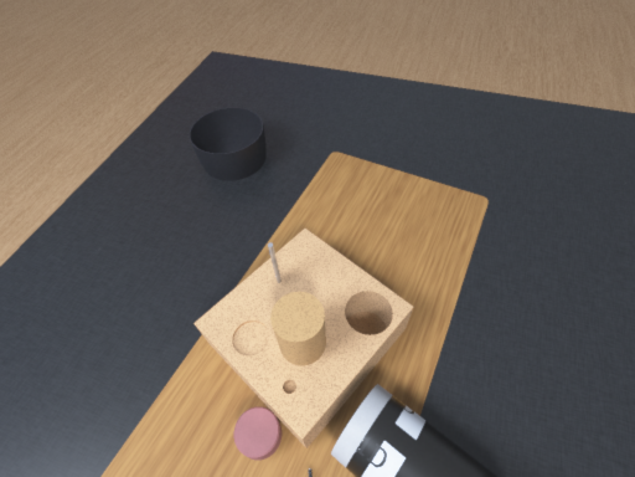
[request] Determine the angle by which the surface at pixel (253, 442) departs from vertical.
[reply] ~90 degrees
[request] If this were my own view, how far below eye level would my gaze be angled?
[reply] ~54 degrees
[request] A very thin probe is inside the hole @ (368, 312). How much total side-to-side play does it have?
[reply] ~46 millimetres
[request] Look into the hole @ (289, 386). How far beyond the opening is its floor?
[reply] ~7 millimetres
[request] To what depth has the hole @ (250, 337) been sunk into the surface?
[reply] ~4 millimetres
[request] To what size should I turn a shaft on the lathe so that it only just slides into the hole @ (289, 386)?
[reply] ~12 millimetres
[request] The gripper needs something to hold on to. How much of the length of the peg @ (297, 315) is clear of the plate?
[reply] ~58 millimetres
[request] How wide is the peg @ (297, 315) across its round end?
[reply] ~43 millimetres
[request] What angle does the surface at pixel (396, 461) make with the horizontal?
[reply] ~18 degrees
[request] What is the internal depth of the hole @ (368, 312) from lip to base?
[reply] ~47 millimetres
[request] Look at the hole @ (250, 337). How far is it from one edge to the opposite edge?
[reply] ~34 millimetres
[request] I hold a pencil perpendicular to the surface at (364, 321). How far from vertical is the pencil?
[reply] ~0 degrees
